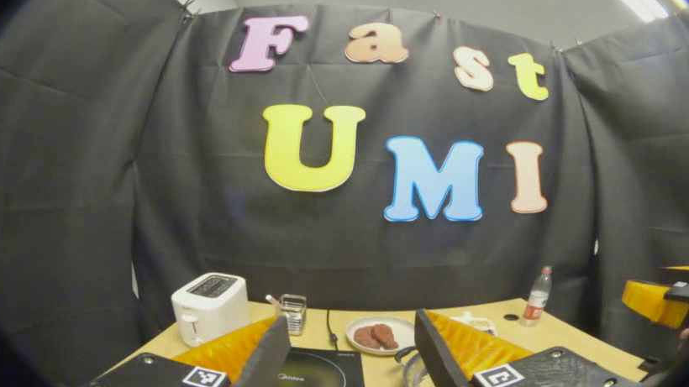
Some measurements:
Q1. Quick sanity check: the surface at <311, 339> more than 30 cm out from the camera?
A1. yes

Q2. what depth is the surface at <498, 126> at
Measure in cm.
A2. approximately 93.4 cm

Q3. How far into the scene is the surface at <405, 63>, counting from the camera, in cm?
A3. approximately 92.7 cm

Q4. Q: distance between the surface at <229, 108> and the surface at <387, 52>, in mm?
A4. approximately 666 mm

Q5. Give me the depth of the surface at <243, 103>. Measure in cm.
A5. approximately 90.1 cm

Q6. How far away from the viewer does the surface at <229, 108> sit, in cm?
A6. approximately 89.8 cm

